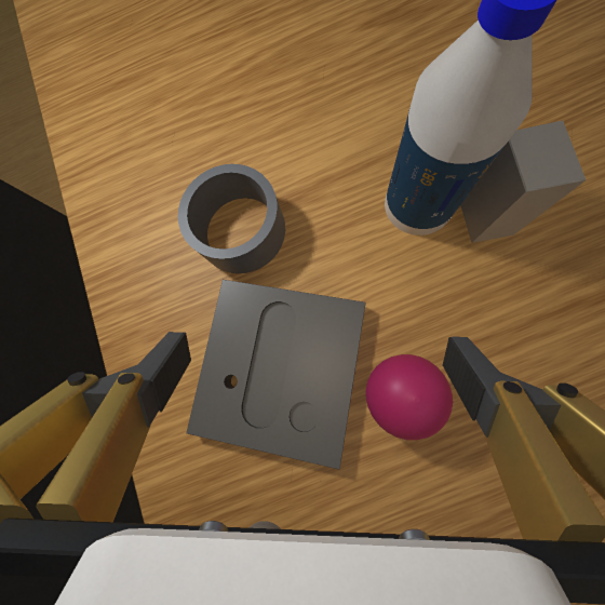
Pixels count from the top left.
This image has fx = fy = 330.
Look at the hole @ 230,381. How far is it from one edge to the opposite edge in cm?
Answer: 1.3 cm
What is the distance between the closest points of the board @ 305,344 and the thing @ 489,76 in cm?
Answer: 8.5 cm
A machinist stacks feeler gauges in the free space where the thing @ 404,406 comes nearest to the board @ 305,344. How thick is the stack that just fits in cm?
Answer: 1.3 cm
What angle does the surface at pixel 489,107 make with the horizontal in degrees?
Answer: 62 deg
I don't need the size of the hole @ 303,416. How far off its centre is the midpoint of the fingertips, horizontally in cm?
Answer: 5.4 cm
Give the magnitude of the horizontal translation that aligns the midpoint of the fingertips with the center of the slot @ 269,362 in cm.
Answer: 5.4 cm
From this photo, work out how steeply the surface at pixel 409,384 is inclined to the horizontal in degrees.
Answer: 21 deg
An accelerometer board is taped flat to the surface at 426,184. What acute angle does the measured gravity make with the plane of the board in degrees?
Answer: 0 deg
